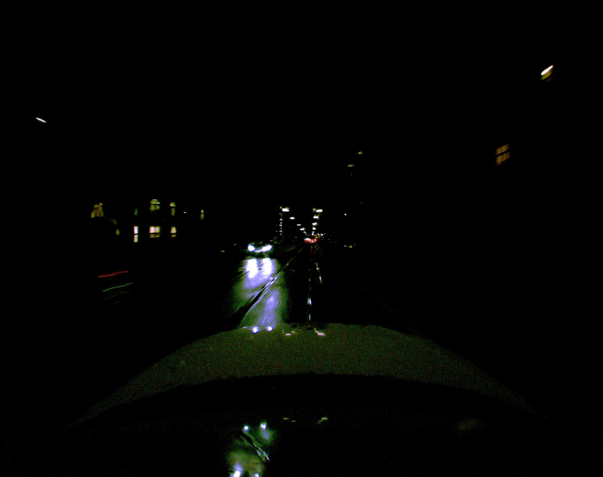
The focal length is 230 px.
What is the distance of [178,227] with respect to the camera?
33.1 meters

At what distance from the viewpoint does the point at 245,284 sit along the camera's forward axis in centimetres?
745

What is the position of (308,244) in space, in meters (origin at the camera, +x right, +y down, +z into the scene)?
(0.74, 1.88, 59.64)

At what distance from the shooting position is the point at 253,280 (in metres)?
8.08

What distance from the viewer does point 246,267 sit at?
40.3 ft

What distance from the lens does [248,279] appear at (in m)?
8.43

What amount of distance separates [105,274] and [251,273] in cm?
558

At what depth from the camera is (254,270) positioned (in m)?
11.1

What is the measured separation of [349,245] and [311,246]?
30256mm

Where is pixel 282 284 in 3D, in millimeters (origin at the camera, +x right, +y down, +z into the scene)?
(-777, 1574, 7648)

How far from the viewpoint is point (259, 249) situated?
2099 centimetres

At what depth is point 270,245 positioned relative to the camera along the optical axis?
21527 millimetres

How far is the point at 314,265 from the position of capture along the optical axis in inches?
493

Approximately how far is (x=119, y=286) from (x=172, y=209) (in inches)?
1238

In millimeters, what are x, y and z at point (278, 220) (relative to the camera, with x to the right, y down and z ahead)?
(-7359, -4276, 60606)
